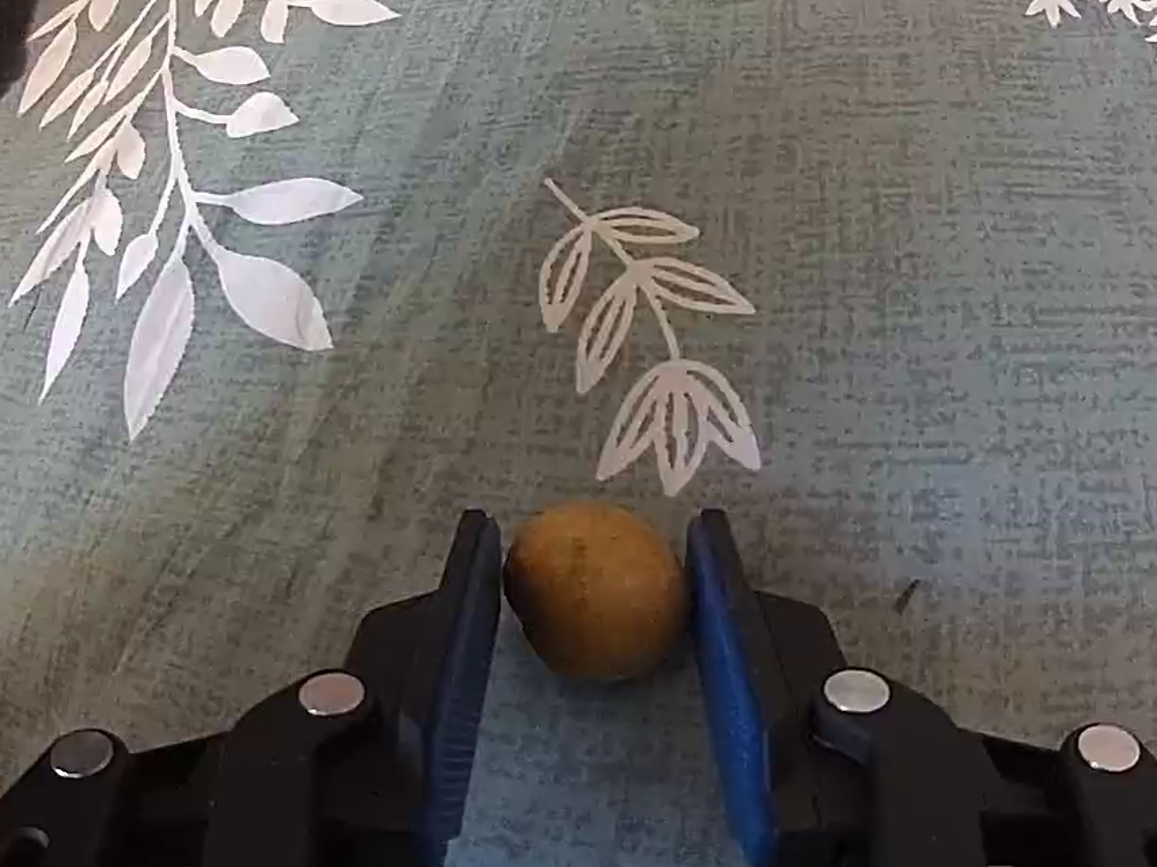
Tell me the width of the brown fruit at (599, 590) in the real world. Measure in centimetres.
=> 2.5 cm
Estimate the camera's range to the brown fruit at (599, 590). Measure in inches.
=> 4.2 in
